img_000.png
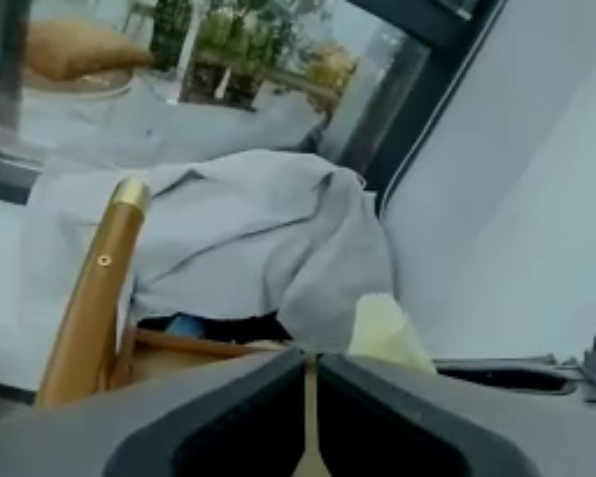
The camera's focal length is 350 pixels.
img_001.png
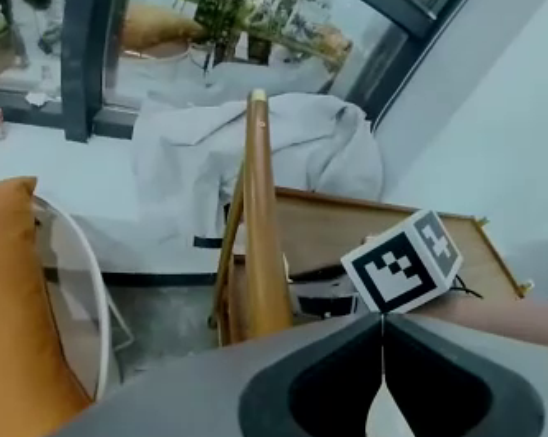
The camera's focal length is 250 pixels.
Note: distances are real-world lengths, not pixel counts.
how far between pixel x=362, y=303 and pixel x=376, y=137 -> 75.8 centimetres
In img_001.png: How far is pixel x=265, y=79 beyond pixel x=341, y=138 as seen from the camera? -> 19.0 centimetres
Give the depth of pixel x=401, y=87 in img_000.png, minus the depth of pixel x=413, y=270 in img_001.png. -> 58.5 centimetres
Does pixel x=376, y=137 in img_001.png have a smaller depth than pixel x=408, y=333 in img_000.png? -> no
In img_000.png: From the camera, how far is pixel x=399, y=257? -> 72.8 centimetres
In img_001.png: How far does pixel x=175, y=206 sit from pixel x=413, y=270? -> 59.6 centimetres
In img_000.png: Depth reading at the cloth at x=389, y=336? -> 18.7 centimetres
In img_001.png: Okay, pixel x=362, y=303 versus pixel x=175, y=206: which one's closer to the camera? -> pixel x=362, y=303
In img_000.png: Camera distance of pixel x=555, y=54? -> 42.8 centimetres
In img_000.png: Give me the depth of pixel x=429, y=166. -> 67.2 centimetres
